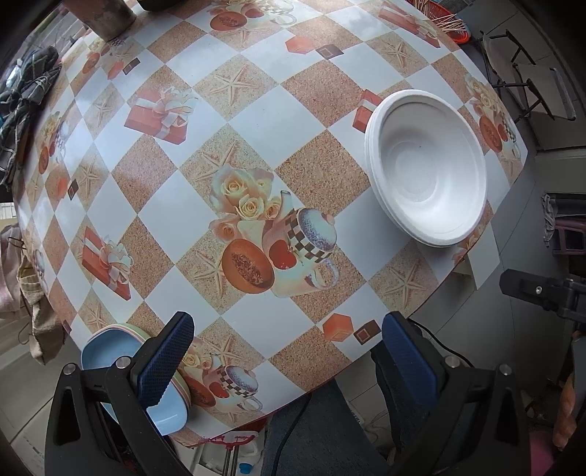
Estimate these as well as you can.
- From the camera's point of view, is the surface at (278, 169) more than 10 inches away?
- No.
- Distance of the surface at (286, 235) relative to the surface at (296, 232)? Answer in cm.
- About 0.9 centimeters apart.
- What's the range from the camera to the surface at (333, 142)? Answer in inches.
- Its depth is about 7.2 inches.
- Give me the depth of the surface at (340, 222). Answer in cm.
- It's about 19.3 centimeters away.
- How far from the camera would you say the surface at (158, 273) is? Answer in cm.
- It's roughly 19.6 centimeters from the lens.
